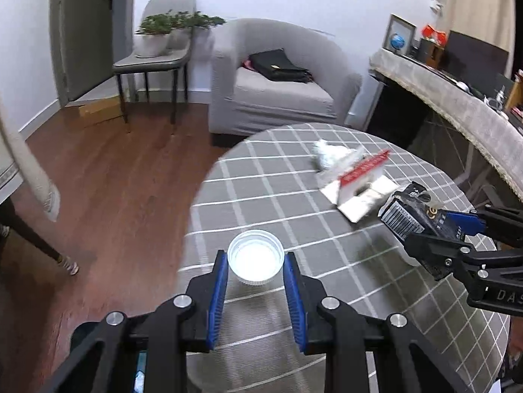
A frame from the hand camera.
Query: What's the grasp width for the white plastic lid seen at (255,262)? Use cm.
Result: 3.1 cm
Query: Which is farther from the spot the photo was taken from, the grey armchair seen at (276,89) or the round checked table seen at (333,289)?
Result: the grey armchair
